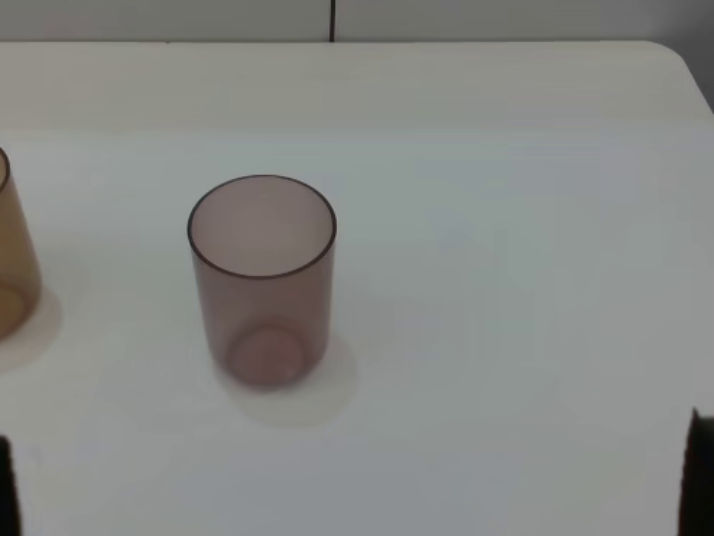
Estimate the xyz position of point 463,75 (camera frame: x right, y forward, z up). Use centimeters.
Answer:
(7.7, 63.8, 13.9)

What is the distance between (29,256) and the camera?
445mm

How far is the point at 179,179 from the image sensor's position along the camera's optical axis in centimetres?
54.6

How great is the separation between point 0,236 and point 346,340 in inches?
7.08

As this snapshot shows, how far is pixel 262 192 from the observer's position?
16.72 inches

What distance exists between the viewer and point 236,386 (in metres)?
0.444

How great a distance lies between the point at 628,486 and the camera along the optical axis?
0.423 meters

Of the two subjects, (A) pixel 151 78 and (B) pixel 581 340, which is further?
(A) pixel 151 78

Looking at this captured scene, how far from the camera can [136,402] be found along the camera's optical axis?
0.434 metres

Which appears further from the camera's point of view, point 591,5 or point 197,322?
point 591,5

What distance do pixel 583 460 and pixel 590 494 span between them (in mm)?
18

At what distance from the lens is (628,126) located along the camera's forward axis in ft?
1.993

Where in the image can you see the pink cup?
[263,278]

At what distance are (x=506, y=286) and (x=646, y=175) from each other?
0.142 metres

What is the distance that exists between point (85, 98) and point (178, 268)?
17.6cm

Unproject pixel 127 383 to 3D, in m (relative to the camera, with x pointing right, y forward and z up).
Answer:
(-0.115, 0.441, -0.058)

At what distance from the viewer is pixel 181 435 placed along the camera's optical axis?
423mm

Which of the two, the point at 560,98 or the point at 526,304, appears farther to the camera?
the point at 560,98
